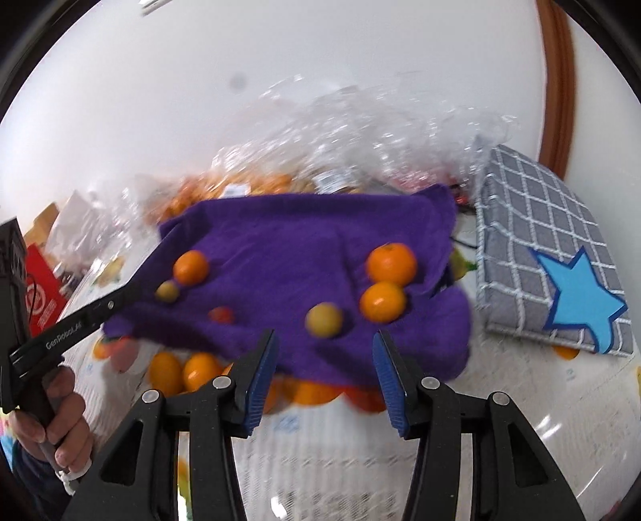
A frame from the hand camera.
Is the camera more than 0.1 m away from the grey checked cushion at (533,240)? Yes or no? Yes
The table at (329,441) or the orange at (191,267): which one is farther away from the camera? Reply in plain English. The orange lies farther out.
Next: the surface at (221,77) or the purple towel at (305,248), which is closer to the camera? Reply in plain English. The purple towel at (305,248) sits closer.
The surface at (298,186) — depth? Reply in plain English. The camera is 0.345 m from the surface at (298,186).
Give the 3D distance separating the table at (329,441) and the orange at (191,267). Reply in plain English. The distance is about 0.212 m.
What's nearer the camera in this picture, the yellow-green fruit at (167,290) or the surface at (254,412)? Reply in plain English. Pretty sure it's the surface at (254,412).
